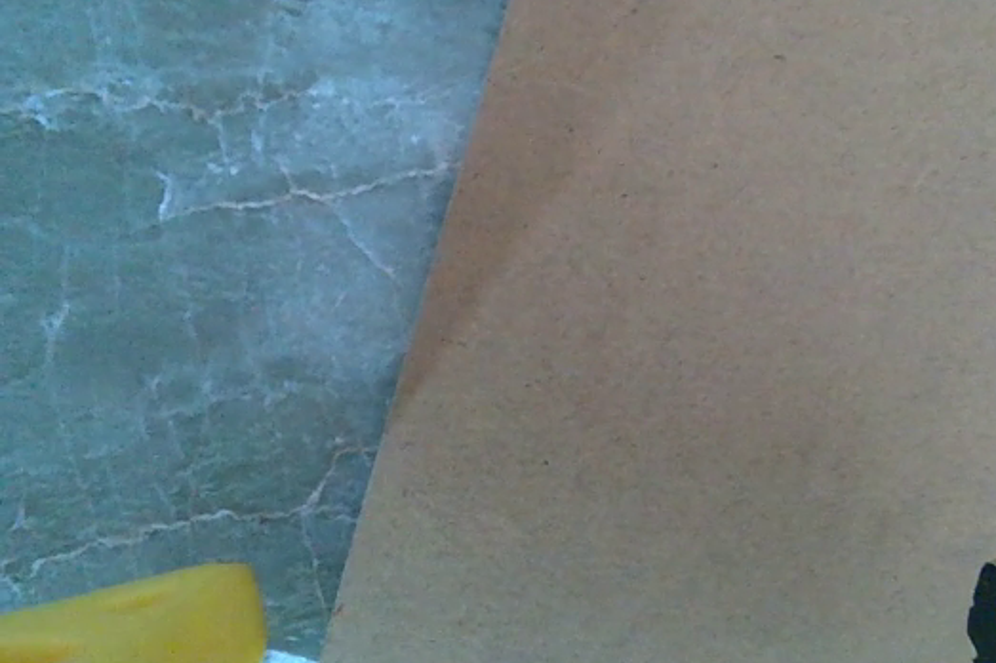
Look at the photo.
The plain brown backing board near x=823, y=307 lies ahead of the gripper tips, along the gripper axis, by 1 in.
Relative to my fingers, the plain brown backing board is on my right.
